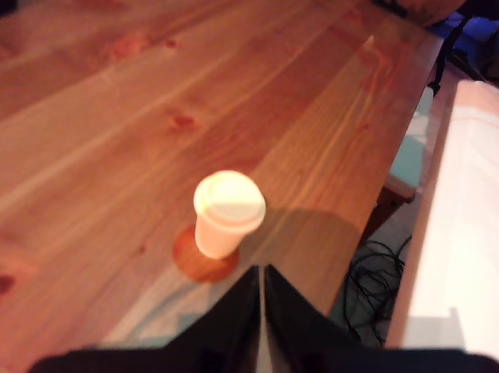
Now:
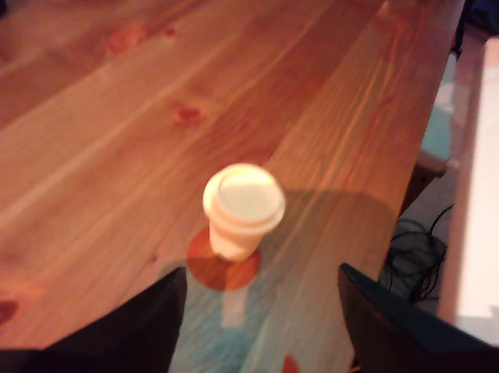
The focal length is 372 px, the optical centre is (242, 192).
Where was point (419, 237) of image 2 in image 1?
[386, 260]
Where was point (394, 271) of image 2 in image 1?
[360, 290]
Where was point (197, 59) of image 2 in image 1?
[194, 71]
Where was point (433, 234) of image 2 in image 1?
[400, 258]
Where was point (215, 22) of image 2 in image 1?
[213, 39]
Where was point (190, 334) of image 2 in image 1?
[170, 319]
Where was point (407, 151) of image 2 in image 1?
[377, 174]
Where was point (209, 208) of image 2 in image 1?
[198, 206]
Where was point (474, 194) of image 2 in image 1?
[432, 217]
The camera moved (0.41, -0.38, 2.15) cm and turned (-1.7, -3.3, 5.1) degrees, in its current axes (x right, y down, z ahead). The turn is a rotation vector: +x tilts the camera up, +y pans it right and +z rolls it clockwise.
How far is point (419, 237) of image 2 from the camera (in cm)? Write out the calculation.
Same point in image 1: (386, 260)
Lens distortion: small
Without the rotation = (386, 260) rotated by (1.7, 3.3, -5.1) degrees = (416, 236)
Shift in x = 416 - 419 = -3 px, too small to triangulate
Depth by eye: about 120.7 cm
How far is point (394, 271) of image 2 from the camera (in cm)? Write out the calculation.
Same point in image 1: (360, 290)
Lens distortion: small
Without the rotation = (360, 290) rotated by (1.7, 3.3, -5.1) degrees = (391, 268)
Shift in x = 391 - 394 = -3 px, too small to triangulate
Depth by eye: about 110.6 cm
